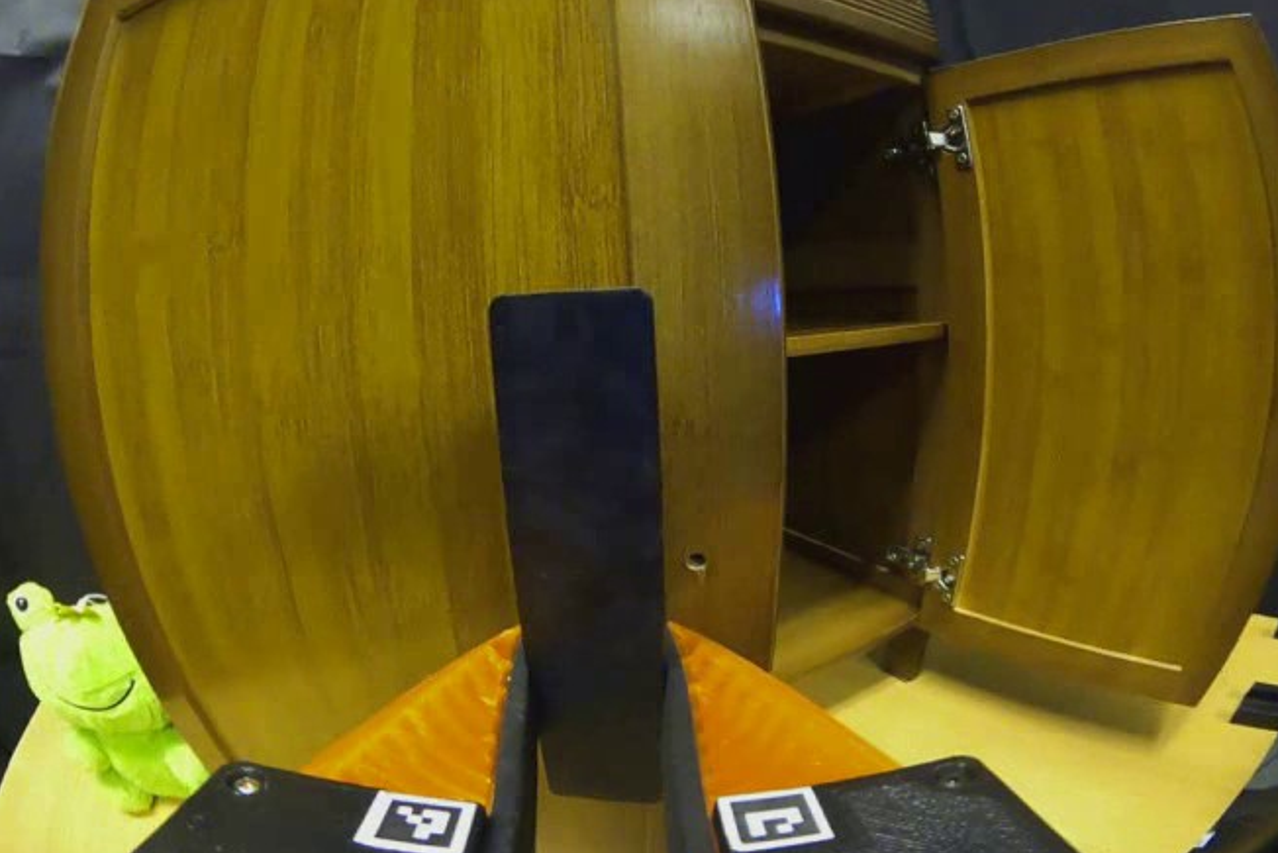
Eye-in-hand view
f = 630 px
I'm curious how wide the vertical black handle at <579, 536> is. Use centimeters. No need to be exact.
3cm.
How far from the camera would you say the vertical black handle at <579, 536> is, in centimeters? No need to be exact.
11cm.
